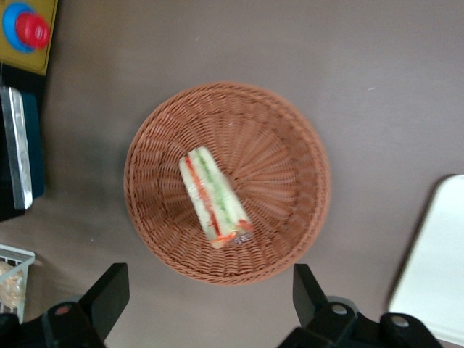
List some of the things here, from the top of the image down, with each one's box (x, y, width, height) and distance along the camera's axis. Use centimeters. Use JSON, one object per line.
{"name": "red emergency stop button", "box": [15, 12, 35, 37], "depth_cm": 35.9}
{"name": "brown wicker basket", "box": [124, 82, 206, 203], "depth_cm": 42.7}
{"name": "wrapped sandwich", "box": [179, 146, 74, 103], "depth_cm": 34.2}
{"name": "white tray", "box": [389, 175, 75, 170], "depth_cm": 45.1}
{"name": "white plastic basket", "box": [0, 244, 36, 79], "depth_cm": 49.8}

